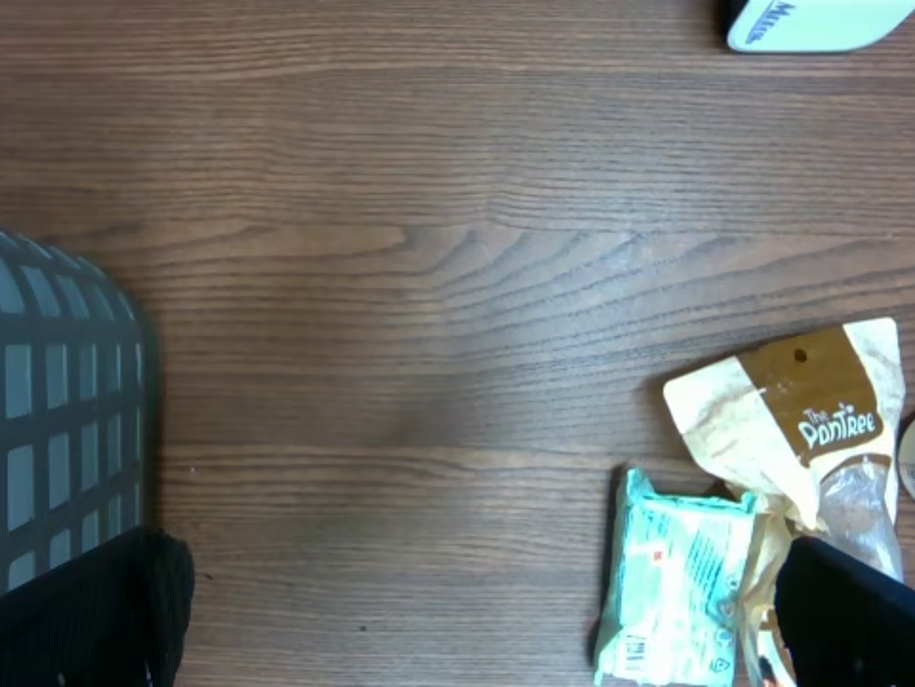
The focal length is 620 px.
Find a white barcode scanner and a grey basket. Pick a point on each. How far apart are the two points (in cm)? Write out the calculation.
White barcode scanner: at (765, 37), depth ≈ 32.8 cm
Grey basket: at (10, 373), depth ≈ 19.7 cm
Offset in the image plane ≈ 35.0 cm
Depth offset = 32.8 - 19.7 = 13.1 cm
Straight-line distance = √(offset in the image plane² + depth offset²) = √(35.0² + 13.1²) = 37.4 cm
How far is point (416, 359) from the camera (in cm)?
34.7
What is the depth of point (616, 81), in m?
0.35
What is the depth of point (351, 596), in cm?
34.9
